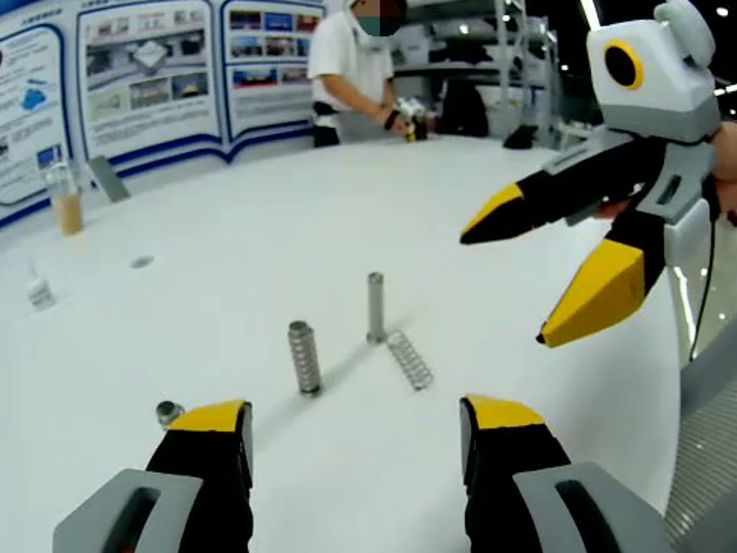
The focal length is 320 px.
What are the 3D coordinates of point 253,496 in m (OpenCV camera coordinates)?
(-0.060, 0.122, 0.138)

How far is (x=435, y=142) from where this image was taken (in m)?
1.382

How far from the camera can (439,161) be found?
3.028 feet

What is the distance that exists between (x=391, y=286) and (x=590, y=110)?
16.110ft

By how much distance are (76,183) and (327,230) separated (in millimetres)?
1944

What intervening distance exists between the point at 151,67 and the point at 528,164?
6.975 ft

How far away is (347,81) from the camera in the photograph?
120.4 centimetres

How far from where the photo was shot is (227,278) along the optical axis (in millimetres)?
344

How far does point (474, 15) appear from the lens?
1.901 metres

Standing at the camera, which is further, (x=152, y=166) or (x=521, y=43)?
(x=521, y=43)

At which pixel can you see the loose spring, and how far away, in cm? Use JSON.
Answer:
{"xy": [411, 359], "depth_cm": 22.5}

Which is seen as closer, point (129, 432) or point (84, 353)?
point (129, 432)

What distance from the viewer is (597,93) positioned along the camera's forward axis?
13.1cm

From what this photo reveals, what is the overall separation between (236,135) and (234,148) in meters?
0.091

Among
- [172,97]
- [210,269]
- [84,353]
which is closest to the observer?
[84,353]

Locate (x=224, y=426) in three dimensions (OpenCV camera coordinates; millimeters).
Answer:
(-43, 46, 83)

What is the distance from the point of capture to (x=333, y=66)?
115.6 centimetres

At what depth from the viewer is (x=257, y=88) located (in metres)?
1.967
